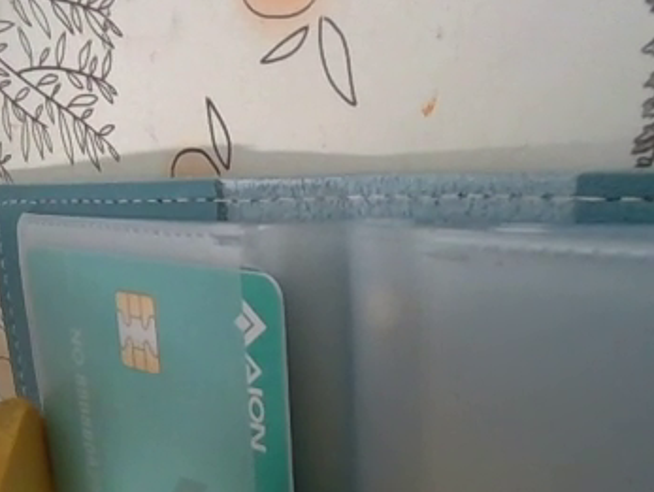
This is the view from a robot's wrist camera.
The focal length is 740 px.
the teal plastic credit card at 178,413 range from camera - 4.0 inches
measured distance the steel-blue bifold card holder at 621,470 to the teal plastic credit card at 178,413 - 2.2 inches
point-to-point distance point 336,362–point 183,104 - 1.6 inches
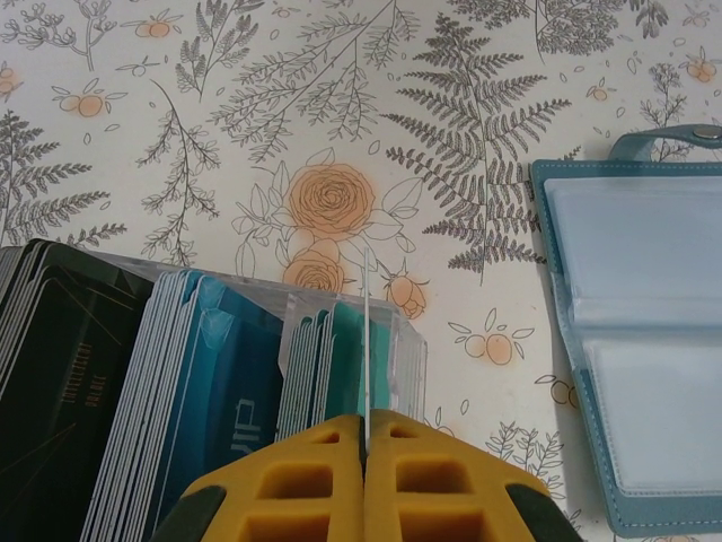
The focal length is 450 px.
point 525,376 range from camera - 7.1 inches
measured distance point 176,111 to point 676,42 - 11.2 inches
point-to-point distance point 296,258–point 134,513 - 4.6 inches
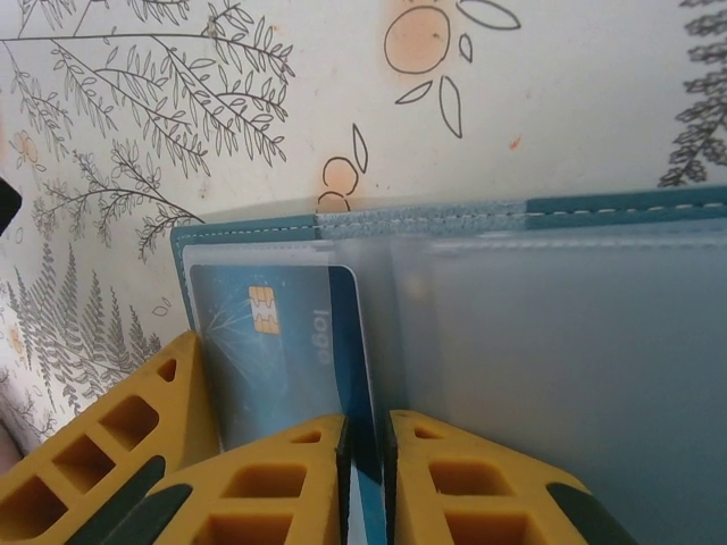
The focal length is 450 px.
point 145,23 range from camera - 4.6 inches
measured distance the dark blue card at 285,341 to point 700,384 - 3.0 inches
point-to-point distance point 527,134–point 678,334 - 1.4 inches
